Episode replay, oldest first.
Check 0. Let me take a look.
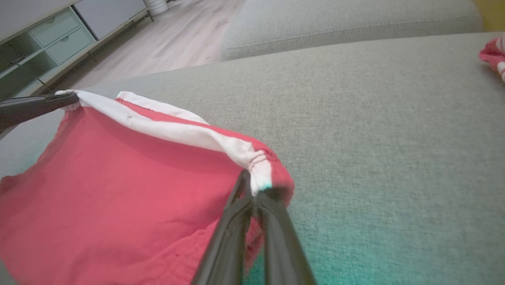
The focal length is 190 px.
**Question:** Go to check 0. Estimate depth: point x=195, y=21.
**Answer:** Roughly 77.3 inches.

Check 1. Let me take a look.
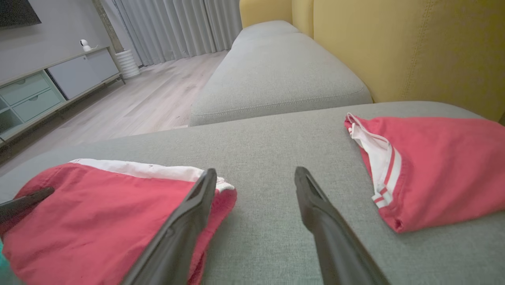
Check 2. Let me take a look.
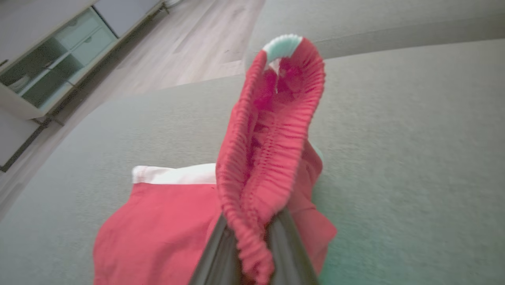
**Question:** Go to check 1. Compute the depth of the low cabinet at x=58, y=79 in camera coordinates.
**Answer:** Roughly 70.7 inches.

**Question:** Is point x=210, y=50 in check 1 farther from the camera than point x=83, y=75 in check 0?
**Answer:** Yep.

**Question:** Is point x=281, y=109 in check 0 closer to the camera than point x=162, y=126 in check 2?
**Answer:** Yep.

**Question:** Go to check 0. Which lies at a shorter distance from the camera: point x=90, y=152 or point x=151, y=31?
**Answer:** Point x=90, y=152.

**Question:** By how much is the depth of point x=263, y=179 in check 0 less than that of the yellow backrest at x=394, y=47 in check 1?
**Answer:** 14.2 inches.

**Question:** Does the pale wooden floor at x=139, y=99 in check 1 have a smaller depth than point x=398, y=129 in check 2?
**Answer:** Nope.

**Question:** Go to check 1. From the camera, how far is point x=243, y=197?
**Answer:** Roughly 9.1 inches.

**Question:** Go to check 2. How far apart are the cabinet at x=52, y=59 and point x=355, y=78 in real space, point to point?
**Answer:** Roughly 89.1 inches.

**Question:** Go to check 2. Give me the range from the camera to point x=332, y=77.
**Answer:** Roughly 9.9 inches.

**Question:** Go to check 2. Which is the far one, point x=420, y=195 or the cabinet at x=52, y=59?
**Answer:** The cabinet at x=52, y=59.

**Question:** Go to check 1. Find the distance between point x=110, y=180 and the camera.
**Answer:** Roughly 10.9 inches.

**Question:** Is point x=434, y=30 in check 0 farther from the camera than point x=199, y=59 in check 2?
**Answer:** Nope.

